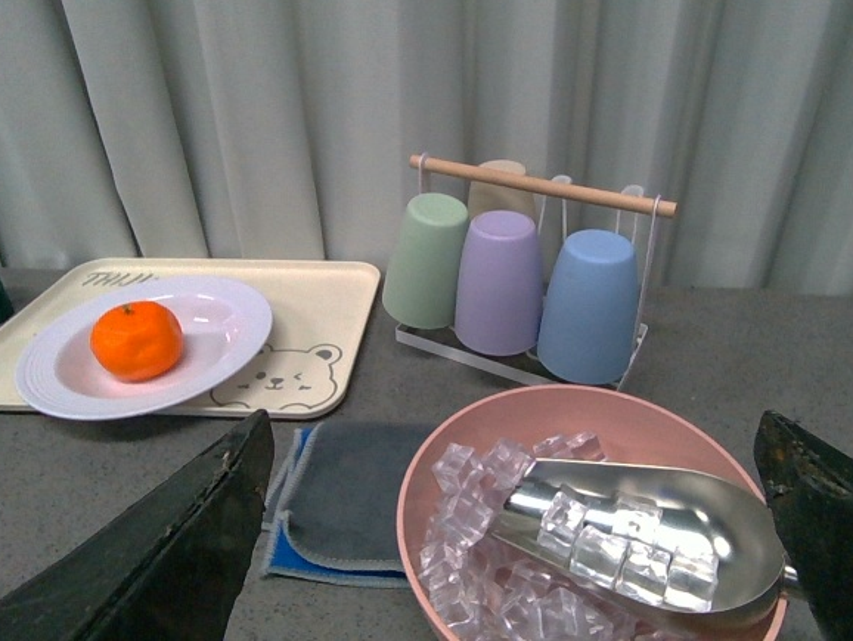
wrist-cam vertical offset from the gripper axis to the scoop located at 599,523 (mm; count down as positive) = +195
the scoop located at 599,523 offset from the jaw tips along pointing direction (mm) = 136
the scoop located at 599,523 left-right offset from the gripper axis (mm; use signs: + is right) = +70
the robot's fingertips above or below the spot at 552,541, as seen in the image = above
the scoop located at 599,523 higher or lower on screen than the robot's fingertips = lower
